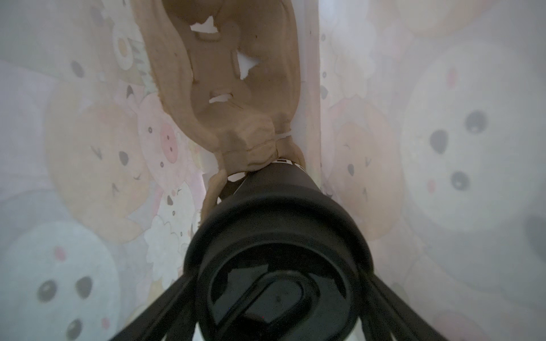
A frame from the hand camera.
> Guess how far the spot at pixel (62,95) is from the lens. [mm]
Looking through the camera, the spot at pixel (62,95) is about 71mm away.
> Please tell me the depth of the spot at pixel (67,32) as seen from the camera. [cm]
The z-distance from the camera to the spot at pixel (67,32) is 7.5cm.
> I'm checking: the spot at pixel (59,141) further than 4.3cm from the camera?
yes
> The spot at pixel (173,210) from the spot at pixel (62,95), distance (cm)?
The 3D distance between the spot at pixel (173,210) and the spot at pixel (62,95) comes to 8.3cm.
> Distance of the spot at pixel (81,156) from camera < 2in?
no
